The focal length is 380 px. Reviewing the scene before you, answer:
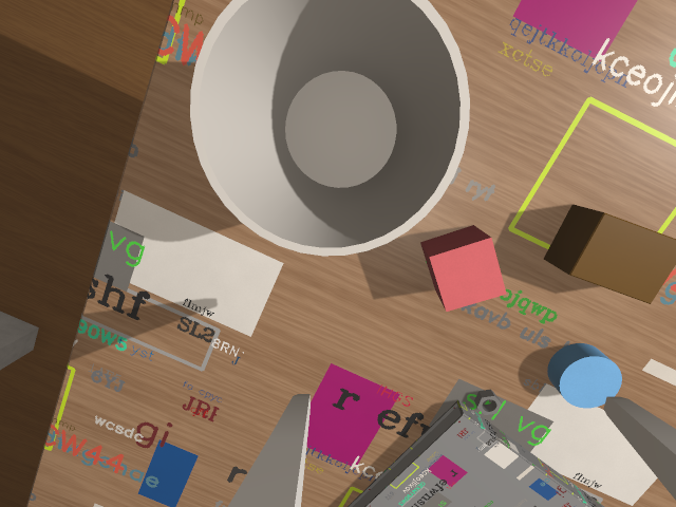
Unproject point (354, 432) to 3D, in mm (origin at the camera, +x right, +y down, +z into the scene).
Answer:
(11, 119, 251)

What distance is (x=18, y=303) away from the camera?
3.827 ft

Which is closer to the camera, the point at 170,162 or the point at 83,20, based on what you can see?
the point at 170,162

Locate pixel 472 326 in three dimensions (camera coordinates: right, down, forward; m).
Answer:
(0.080, 0.044, 0.226)

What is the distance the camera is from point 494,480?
23.7 centimetres

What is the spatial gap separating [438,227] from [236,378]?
6.26 inches

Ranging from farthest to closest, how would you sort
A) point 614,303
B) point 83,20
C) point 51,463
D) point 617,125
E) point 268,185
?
point 83,20
point 51,463
point 614,303
point 617,125
point 268,185

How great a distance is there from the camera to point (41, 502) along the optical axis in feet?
0.937

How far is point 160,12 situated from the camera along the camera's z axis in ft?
3.033

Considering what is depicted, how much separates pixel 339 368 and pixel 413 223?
13.8cm

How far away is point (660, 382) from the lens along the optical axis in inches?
8.96

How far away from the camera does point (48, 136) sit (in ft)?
3.357

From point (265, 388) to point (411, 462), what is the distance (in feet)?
0.344

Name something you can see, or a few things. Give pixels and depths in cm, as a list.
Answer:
- block (613, 252): 18.0 cm
- cap (584, 375): 21.3 cm
- nut (490, 407): 23.6 cm
- cup (330, 118): 19.6 cm

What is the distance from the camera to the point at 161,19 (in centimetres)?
92.9

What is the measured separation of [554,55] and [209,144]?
170mm

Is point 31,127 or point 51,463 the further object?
point 31,127

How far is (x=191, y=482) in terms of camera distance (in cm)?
27.1
